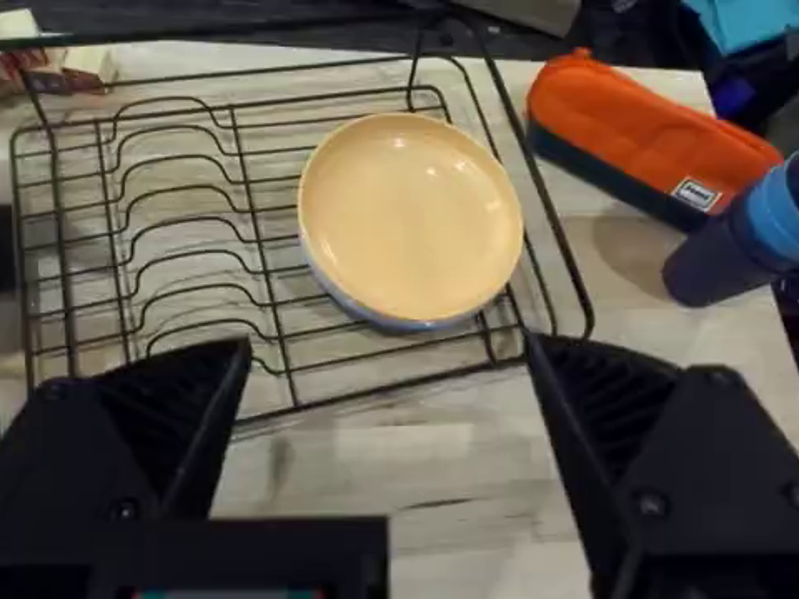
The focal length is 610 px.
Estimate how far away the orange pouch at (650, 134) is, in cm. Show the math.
Actual size ≈ 10.3 cm
Edges: (618, 199), (669, 98)
Apparent size = √((669 − 618)² + (199 − 98)²) = 113 px
Depth = focal length × actual size / apparent size = 610 × 10.3 / 113 = 55.6 cm
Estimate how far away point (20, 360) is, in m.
0.437
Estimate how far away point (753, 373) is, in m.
0.534
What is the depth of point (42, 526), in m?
0.111
